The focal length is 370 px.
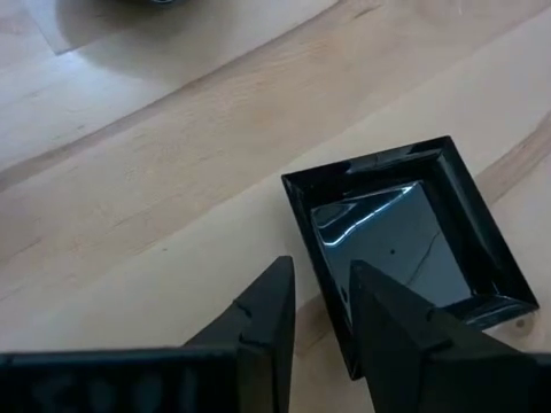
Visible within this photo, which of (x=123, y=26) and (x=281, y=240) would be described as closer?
(x=281, y=240)

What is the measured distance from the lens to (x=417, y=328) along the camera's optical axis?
0.214 ft

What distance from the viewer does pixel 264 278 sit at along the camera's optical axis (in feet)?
0.297

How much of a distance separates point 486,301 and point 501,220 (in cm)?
3.6

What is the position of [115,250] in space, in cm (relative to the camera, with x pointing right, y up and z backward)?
(-5.1, -1.4, -12.0)

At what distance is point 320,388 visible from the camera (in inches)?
4.27

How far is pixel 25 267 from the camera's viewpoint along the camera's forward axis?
11.6 centimetres

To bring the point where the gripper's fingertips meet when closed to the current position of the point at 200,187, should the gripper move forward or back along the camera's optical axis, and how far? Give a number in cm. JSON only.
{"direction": "forward", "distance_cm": 2.1}

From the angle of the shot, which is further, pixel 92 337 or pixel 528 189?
pixel 528 189

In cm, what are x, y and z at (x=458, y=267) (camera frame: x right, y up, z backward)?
(6.1, -2.0, -12.0)

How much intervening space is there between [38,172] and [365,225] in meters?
0.112

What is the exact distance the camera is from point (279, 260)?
0.340ft

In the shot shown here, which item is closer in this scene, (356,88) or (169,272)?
(169,272)

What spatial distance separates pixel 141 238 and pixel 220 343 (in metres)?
0.071

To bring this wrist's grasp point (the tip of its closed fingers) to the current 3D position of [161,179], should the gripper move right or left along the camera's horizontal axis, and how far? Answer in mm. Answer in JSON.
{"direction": "left", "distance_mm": 54}

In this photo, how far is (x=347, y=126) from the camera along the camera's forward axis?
143 mm

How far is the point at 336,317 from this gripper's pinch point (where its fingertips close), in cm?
1.2

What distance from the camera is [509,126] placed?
14.9cm

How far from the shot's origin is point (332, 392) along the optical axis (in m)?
0.108

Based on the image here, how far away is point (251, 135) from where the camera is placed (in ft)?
0.455

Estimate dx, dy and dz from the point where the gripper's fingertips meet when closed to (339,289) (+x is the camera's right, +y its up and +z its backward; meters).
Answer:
(0.004, -0.005, -0.002)

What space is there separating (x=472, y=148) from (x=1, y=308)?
17.0 cm

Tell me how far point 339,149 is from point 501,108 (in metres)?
0.075

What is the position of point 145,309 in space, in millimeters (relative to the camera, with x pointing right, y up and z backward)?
(-39, -31, -114)

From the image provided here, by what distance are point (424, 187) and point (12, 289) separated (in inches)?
5.38
